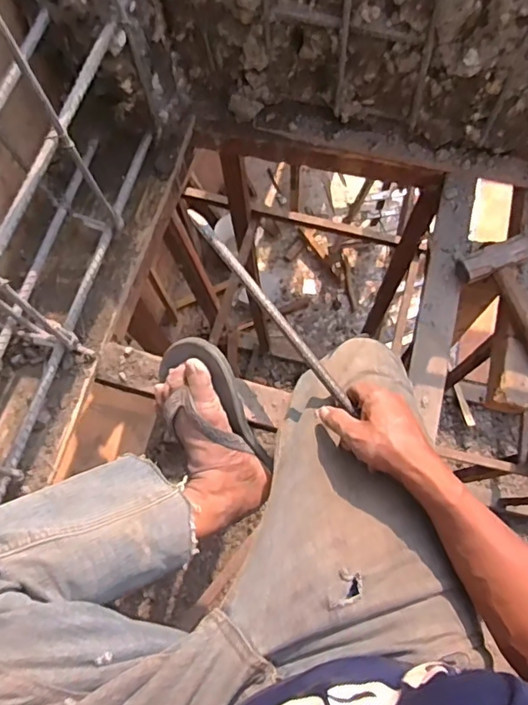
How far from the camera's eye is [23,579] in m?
0.461

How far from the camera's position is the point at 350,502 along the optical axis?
21.91 inches

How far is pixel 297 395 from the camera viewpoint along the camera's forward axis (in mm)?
686

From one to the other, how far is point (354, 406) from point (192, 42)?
0.537 m

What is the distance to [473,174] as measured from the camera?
2.541ft

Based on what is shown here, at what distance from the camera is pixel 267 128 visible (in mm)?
817

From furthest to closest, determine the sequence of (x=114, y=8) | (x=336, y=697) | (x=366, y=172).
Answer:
1. (x=366, y=172)
2. (x=114, y=8)
3. (x=336, y=697)

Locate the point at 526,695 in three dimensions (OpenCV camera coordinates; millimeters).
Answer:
(142, 184, 285)

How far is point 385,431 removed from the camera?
0.518 m

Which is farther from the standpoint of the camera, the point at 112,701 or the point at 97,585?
the point at 97,585

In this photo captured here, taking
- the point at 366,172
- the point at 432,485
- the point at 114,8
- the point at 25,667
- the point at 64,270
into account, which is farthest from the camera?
the point at 366,172

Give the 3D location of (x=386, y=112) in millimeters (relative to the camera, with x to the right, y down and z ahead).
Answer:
(179, -348, 754)

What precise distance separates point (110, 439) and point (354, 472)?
1.355m

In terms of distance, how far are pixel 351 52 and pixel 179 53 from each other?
0.799 ft

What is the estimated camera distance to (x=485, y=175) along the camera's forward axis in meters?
0.781

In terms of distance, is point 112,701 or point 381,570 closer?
point 112,701

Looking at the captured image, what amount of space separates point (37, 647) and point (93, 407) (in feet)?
4.458

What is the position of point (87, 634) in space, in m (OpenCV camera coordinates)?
(-0.142, 0.229, 0.462)

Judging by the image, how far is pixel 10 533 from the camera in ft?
1.558

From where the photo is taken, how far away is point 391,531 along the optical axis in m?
0.538

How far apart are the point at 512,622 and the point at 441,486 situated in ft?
0.408

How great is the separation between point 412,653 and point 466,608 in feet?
0.252
